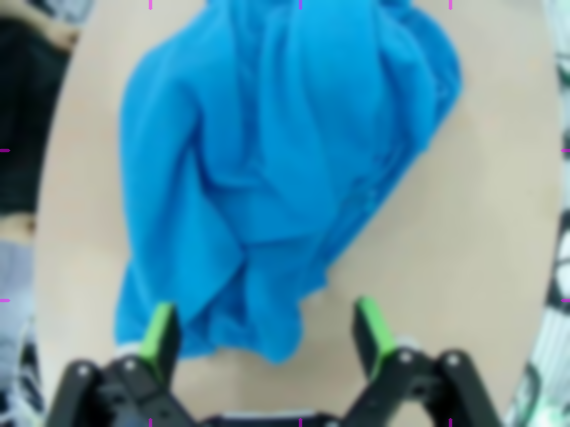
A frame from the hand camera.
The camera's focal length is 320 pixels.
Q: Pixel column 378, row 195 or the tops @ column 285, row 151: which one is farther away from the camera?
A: Pixel column 378, row 195
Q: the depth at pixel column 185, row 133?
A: 6.3 inches
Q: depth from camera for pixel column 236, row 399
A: 11.4 inches
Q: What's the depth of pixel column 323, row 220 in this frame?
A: 6.9 inches
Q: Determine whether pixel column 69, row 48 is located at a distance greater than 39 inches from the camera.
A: No
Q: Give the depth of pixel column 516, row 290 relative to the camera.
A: 10.3 inches
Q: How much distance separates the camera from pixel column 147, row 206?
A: 6.5 inches
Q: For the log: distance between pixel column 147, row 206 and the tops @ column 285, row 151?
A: 3.1 inches
